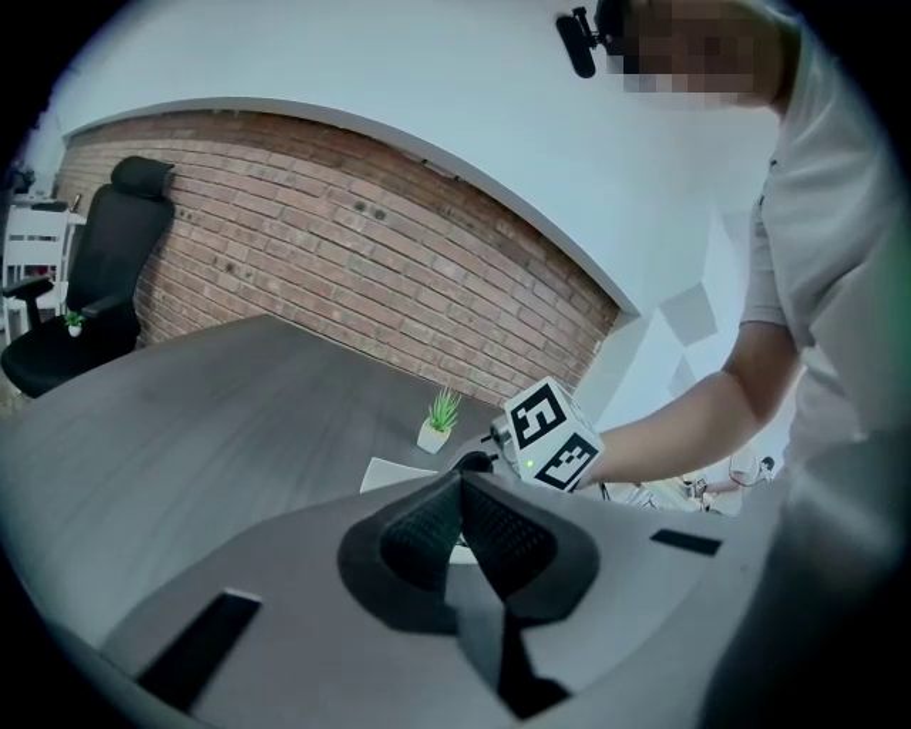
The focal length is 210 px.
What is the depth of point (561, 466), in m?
0.158
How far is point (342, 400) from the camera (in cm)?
41.2
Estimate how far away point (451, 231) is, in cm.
64.0
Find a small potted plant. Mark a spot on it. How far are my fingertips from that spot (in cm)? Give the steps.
Where the fingertips would meet: pixel (470, 464), depth ~ 11.0 cm
Small potted plant: pixel (437, 426), depth ~ 39.6 cm
Forward = object depth - fingertip depth = 39.6 - 11.0 = 28.6 cm
Right of the fingertips ~ -4.3 cm
Down from the fingertips ~ 6.2 cm
Straight-line distance = sqrt(forward**2 + right**2 + down**2) = sqrt(28.6**2 + (-4.3)**2 + 6.2**2) = 29.6 cm
